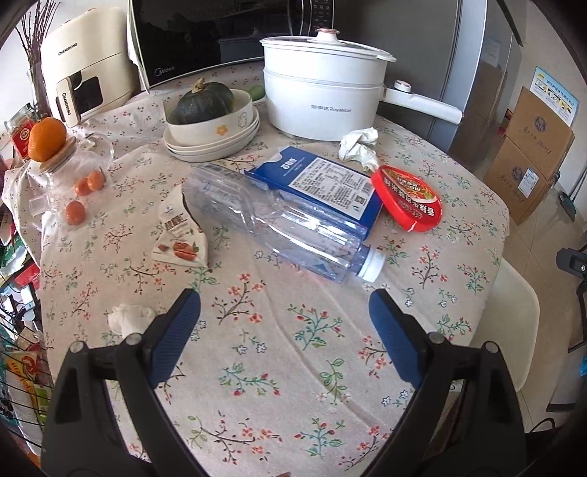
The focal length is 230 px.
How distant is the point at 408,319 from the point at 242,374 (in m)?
0.151

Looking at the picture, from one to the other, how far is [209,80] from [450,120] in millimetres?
531

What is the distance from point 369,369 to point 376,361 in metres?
0.010

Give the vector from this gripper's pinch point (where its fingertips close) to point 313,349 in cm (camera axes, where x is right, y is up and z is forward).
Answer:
(2.6, -7.1, 5.0)

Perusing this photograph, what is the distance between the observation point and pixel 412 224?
0.780ft

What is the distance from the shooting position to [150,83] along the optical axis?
1.005 feet

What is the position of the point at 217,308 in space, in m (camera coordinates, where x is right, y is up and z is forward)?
(-0.065, -0.075, 0.203)

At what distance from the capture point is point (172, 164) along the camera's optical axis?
0.336 m

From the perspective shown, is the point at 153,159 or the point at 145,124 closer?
the point at 153,159

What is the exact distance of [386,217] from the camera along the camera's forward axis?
271 millimetres

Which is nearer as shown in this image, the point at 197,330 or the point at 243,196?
the point at 197,330

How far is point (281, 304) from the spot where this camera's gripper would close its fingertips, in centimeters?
8.5

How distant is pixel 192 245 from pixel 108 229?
165mm

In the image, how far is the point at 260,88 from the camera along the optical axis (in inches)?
14.52

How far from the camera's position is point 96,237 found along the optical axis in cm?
25.1

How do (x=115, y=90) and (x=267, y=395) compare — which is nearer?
(x=267, y=395)

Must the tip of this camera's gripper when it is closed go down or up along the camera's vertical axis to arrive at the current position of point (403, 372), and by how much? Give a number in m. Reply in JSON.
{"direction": "down", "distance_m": 0.020}

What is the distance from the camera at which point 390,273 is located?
0.223 metres

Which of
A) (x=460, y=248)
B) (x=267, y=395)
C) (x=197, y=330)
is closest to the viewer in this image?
(x=267, y=395)

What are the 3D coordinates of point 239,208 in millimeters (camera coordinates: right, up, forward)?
(-45, 22, 222)

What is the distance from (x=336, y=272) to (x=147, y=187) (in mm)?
312

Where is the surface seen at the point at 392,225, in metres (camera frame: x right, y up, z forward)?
(0.137, 0.007, 0.263)

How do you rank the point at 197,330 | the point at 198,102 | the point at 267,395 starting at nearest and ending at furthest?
1. the point at 267,395
2. the point at 197,330
3. the point at 198,102

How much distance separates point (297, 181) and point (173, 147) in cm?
20.6

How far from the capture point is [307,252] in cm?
20.7

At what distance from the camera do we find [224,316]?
19.9 cm

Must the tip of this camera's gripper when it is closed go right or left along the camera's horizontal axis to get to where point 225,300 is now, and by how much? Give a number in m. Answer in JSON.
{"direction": "left", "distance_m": 0.057}
